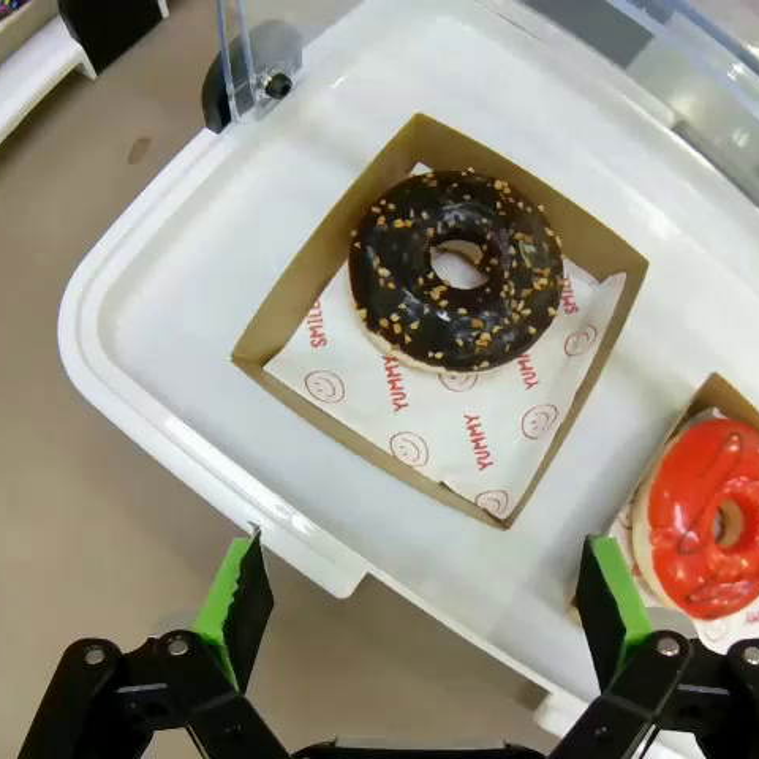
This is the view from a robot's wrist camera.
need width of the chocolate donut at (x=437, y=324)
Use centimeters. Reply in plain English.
The estimated width of the chocolate donut at (x=437, y=324) is 8.8 cm.

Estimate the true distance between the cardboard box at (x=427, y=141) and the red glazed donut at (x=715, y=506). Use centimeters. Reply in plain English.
The distance from the cardboard box at (x=427, y=141) to the red glazed donut at (x=715, y=506) is 20.9 cm.

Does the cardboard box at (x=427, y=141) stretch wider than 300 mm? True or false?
False.

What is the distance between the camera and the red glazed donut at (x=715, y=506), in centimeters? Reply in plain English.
The camera is separated from the red glazed donut at (x=715, y=506) by 22.3 cm.

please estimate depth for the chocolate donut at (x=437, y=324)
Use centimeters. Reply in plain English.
From the lens, the chocolate donut at (x=437, y=324) is about 22.0 cm away.

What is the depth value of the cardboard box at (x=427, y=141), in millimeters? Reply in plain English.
The cardboard box at (x=427, y=141) lies at roughly 247 mm from the camera.

